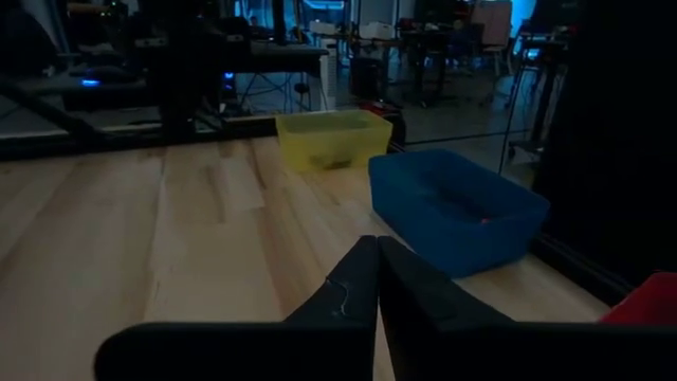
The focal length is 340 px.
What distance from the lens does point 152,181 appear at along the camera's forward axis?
51.5cm

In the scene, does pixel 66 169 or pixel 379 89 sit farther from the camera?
pixel 379 89

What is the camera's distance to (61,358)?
243 mm

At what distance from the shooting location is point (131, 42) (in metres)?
0.448

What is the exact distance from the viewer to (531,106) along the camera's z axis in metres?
3.582

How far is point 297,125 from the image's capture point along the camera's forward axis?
65.6 centimetres

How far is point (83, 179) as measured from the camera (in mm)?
518

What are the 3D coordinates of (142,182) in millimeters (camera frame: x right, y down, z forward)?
(-299, -15, 511)

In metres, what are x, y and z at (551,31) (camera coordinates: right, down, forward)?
(1.711, -1.312, 2.748)

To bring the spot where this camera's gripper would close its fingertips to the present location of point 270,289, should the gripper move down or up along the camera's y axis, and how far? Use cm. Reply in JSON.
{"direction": "down", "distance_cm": 7.0}

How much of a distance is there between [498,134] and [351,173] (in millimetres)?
3340

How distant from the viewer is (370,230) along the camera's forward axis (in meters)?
0.407

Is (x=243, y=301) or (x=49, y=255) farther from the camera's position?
(x=49, y=255)

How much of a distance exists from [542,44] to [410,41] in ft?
6.963

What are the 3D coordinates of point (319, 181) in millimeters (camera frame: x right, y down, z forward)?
(-32, -17, 528)

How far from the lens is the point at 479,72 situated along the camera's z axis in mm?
4814

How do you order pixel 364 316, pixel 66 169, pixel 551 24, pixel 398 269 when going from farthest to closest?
pixel 551 24, pixel 66 169, pixel 398 269, pixel 364 316

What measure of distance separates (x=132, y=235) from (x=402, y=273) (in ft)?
1.305

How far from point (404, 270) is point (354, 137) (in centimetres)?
49.4

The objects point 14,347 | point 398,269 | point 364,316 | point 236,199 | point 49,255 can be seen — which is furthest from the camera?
point 236,199

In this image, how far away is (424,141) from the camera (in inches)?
127.11

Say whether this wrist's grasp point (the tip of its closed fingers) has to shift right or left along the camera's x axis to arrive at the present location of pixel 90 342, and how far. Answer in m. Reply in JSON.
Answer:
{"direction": "left", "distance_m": 0.200}

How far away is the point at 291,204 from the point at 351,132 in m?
0.171

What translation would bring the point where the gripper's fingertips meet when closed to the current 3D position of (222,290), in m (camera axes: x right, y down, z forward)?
(-0.118, 0.070, 0.200)

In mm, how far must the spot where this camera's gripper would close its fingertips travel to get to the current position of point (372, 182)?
328

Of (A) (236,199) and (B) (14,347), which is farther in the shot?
(A) (236,199)

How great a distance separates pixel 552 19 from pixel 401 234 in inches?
124.84
